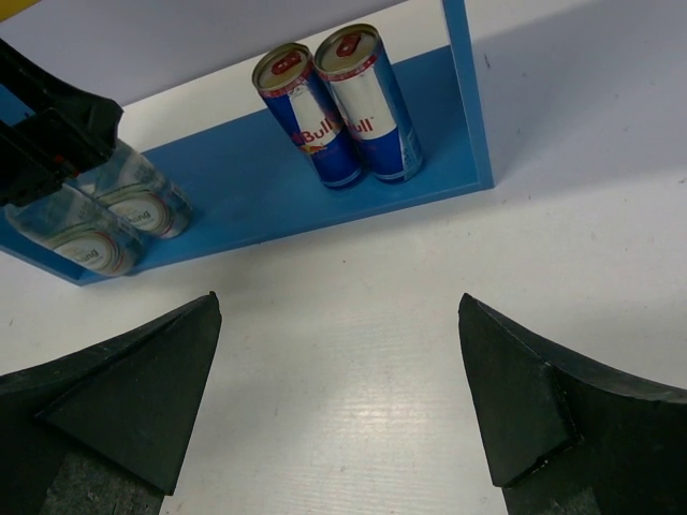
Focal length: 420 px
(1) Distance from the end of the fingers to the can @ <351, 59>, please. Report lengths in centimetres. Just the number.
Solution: 21.2
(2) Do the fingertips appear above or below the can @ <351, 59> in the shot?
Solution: below
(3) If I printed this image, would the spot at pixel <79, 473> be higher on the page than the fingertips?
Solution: no
